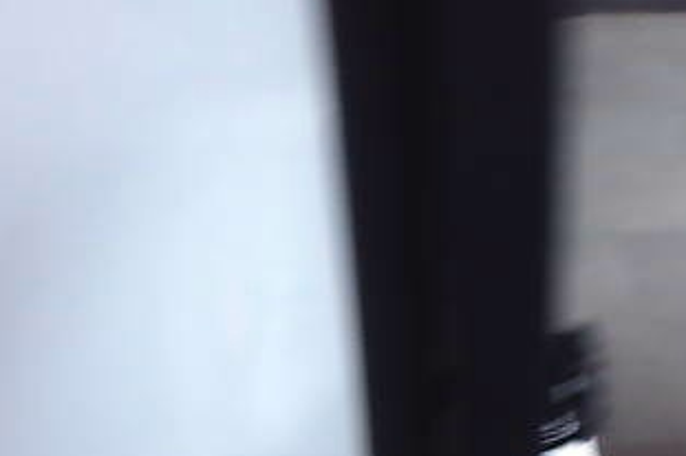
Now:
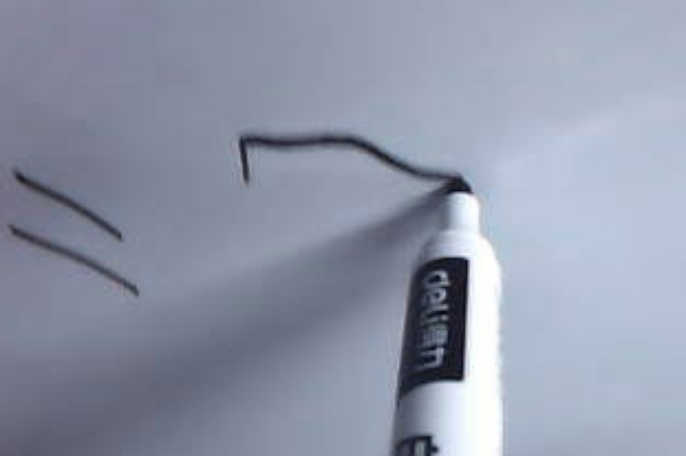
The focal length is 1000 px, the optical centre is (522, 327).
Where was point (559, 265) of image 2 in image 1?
out of view
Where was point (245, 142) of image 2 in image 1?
out of view
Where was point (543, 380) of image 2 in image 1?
out of view
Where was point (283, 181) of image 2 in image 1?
out of view
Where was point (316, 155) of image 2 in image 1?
out of view
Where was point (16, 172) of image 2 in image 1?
out of view
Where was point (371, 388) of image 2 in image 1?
out of view
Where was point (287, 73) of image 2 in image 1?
out of view
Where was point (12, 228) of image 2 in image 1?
out of view
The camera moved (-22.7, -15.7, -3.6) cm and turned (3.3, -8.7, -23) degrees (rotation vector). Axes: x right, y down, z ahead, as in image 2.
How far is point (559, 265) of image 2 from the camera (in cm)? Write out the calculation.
In image 1: out of view, so can't triangulate
Estimated depth: about 18.7 cm
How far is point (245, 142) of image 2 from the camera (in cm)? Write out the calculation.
In image 1: out of view, so can't triangulate
Estimated depth: about 19.0 cm
